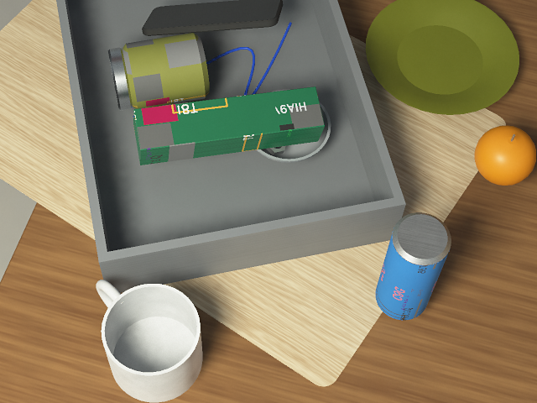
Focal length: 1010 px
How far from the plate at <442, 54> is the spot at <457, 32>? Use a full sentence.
The distance of the spot at <457, 32> from the plate at <442, 54> is about 3.9 centimetres.
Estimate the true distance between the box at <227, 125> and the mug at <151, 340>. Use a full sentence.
As the crow flies, the box at <227, 125> to the mug at <151, 340> is 22.8 centimetres.
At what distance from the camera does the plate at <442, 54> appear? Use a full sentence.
In camera coordinates, the plate at <442, 54> has a depth of 116.2 centimetres.
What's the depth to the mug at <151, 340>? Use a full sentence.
In camera coordinates, the mug at <151, 340> has a depth of 98.2 centimetres.
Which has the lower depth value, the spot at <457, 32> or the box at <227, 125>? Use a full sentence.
Of the two, the spot at <457, 32> and the box at <227, 125>, the one nearest the camera is the box at <227, 125>.
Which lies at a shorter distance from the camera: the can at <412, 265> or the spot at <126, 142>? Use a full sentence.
For the can at <412, 265> versus the spot at <126, 142>, closer to the camera is the can at <412, 265>.
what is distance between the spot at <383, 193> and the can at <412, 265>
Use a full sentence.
The actual distance between the spot at <383, 193> and the can at <412, 265> is close to 14.7 centimetres.
